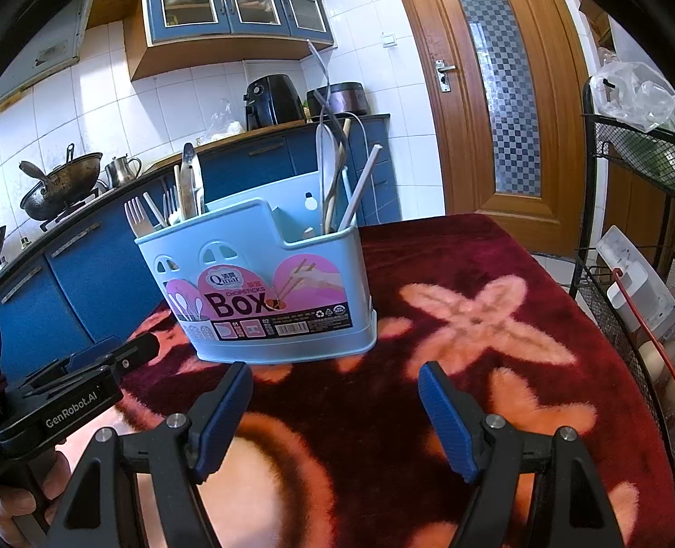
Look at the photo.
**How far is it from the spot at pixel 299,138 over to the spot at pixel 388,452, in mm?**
1045mm

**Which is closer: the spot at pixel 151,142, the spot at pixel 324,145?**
the spot at pixel 324,145

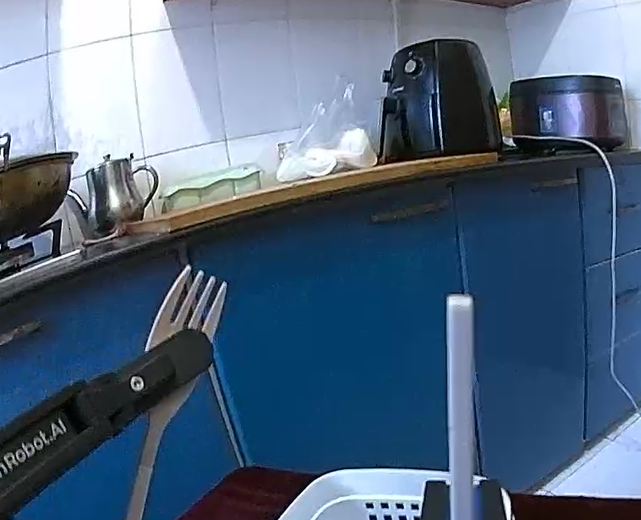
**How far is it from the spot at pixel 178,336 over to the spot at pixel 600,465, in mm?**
1301mm

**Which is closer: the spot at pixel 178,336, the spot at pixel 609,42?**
the spot at pixel 178,336

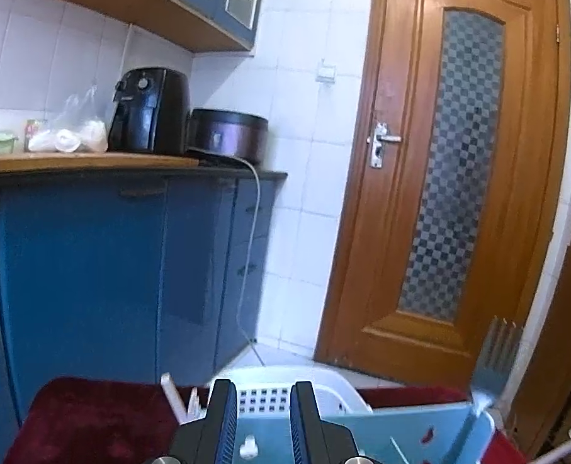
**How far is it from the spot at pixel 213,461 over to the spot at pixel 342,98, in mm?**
1582mm

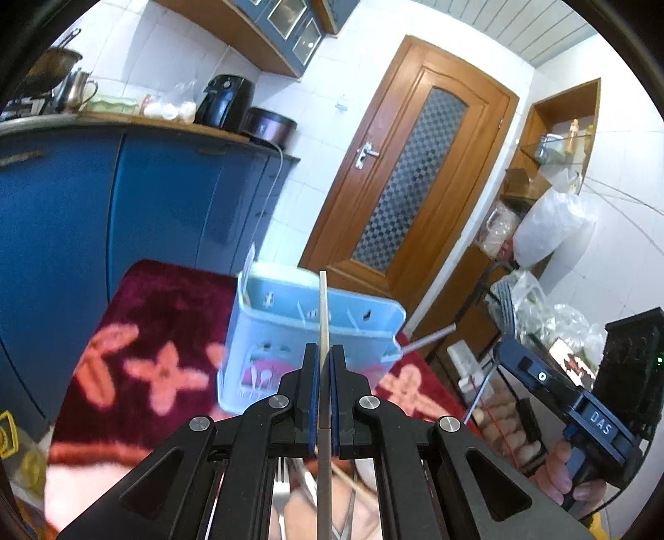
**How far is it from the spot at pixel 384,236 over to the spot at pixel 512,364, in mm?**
1491mm

